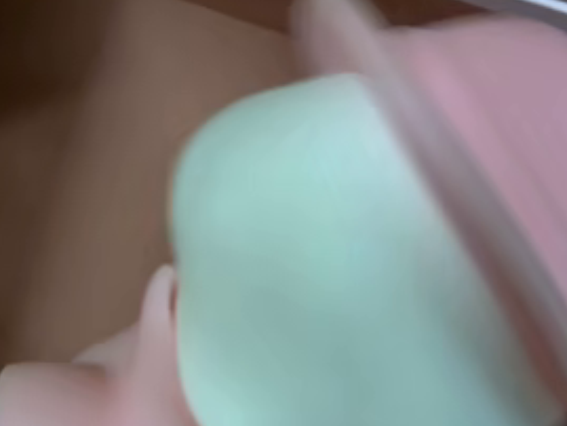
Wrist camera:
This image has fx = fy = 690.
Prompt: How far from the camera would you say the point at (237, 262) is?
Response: 75 mm

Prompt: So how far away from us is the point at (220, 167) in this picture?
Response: 77 mm

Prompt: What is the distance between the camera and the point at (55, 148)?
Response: 208 mm

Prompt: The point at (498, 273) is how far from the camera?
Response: 74 mm

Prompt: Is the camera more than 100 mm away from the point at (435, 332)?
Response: no

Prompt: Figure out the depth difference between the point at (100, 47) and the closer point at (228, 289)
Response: 132 mm

